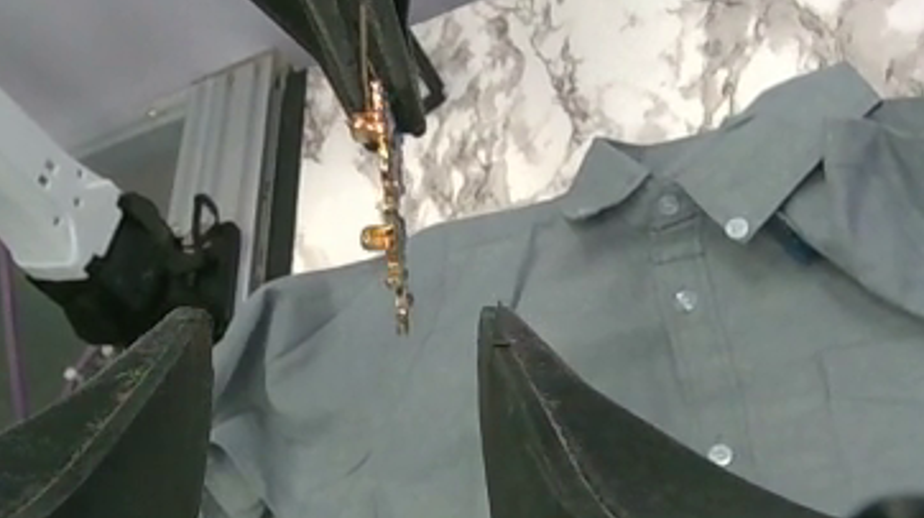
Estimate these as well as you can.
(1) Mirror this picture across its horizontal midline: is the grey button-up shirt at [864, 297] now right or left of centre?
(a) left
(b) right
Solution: (b)
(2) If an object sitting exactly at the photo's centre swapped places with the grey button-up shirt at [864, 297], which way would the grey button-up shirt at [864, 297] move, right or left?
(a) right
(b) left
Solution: (b)
